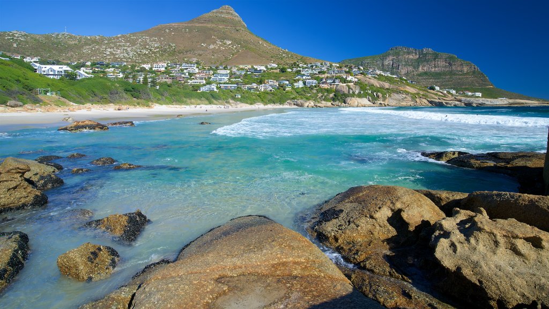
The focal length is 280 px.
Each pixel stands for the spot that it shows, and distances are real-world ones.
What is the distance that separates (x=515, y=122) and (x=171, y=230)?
108 feet

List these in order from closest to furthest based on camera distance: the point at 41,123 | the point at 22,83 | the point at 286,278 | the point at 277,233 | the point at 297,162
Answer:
the point at 286,278
the point at 277,233
the point at 297,162
the point at 41,123
the point at 22,83

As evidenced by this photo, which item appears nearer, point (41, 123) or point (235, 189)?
point (235, 189)

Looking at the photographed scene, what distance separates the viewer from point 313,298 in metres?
3.07

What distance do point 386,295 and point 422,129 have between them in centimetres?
2362

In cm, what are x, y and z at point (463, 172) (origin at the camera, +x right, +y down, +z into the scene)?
(708, 67, 1031)

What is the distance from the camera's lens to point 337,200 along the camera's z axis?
668 centimetres

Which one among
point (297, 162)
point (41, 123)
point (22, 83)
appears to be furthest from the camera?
point (22, 83)

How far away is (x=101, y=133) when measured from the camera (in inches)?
852

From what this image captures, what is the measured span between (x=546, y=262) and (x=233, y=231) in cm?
441

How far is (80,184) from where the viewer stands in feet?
30.1

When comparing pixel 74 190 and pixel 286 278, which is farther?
pixel 74 190

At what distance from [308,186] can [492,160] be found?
8.03m

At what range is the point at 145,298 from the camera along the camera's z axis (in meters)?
3.18

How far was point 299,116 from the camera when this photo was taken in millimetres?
42125

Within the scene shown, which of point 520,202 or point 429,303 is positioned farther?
point 520,202

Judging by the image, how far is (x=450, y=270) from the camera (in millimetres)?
3658

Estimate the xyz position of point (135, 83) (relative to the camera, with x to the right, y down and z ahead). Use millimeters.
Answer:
(-29222, -14808, 57812)

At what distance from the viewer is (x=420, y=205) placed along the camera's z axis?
17.9ft

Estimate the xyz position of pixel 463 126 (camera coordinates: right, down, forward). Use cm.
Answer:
(1748, -255, 2545)

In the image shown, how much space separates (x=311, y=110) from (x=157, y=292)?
62.7 metres

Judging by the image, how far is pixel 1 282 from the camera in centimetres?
407

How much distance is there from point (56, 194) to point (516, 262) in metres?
10.7
